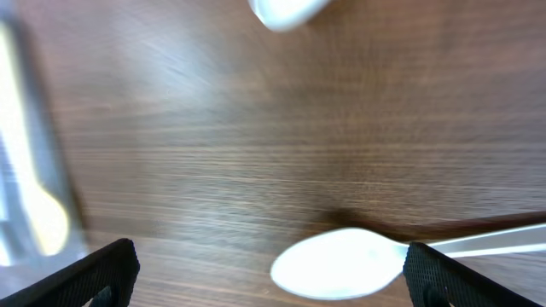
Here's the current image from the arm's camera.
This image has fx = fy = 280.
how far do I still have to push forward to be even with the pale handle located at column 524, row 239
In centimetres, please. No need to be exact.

2 centimetres

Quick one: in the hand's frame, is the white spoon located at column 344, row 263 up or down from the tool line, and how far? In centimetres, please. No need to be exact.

Down by 4 centimetres

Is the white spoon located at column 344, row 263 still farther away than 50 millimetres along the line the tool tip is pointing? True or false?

False

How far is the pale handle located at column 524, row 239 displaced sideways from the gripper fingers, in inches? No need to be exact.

Right by 4 inches

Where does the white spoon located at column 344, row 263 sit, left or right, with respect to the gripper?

Right

